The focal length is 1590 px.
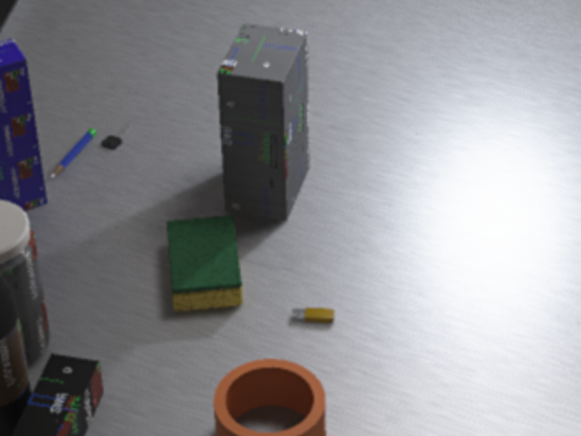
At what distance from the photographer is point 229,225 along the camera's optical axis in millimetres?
1567

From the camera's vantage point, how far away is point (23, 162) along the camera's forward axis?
1598 millimetres

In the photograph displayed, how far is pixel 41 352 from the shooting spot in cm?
146.7

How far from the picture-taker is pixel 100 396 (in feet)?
4.696

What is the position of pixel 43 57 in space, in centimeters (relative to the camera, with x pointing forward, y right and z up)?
(184.9, -28.9, 18.7)

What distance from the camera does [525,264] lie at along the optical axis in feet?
5.117

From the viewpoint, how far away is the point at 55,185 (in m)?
1.667

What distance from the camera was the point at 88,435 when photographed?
1401 millimetres

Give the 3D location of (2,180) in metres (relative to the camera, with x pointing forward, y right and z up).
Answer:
(1.598, -0.290, 0.038)

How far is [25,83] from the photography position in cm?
154.2

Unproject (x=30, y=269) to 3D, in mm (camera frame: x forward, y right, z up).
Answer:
(1406, -230, -46)

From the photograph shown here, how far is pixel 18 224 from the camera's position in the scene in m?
1.397
